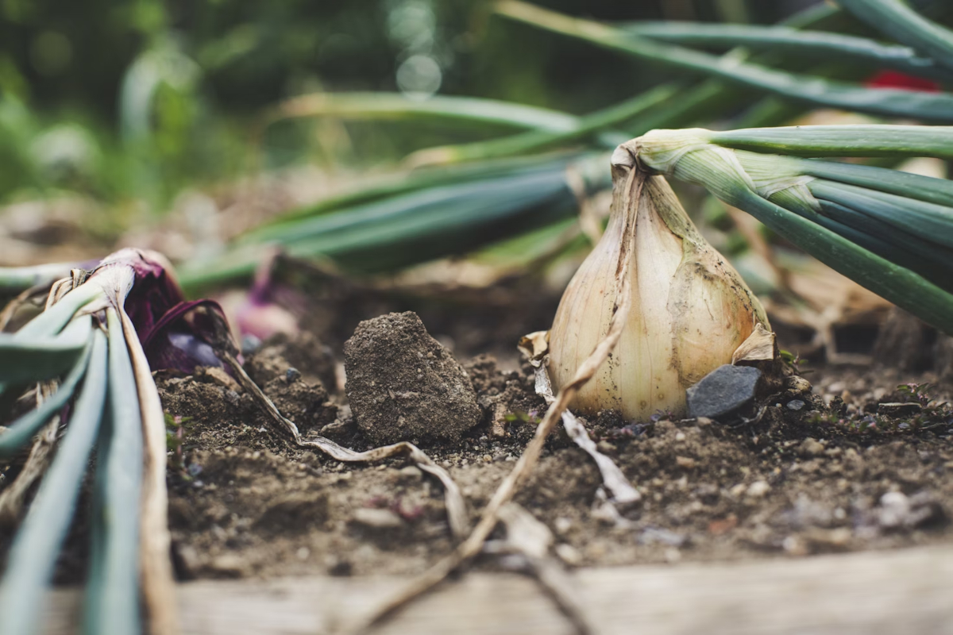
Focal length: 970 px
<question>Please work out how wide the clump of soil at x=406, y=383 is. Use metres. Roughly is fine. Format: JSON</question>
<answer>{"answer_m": 0.05}</answer>
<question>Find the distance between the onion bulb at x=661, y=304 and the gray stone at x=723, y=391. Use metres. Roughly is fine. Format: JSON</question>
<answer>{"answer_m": 0.03}</answer>
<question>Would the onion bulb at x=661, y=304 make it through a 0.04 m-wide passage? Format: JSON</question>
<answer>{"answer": false}</answer>
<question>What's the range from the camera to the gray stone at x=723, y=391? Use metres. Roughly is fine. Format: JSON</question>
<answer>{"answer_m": 0.30}</answer>
